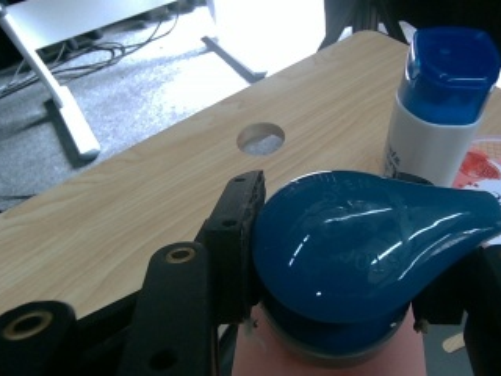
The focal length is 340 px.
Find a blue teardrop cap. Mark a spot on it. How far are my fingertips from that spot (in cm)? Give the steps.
Where the fingertips would meet: pixel (325, 210), depth ≈ 11.4 cm
Blue teardrop cap: pixel (359, 234), depth ≈ 7.3 cm
Forward = object depth − fingertip depth = 7.3 − 11.4 = -4.1 cm
Right of the fingertips ≈ 0.4 cm
Down from the fingertips ≈ 0.2 cm
Total distance = √(forward² + right² + down²) = √((-4.1)² + 0.4² + 0.2²) = 4.1 cm
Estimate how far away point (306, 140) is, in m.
0.348
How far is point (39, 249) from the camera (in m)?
0.285
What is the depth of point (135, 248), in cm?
28.0
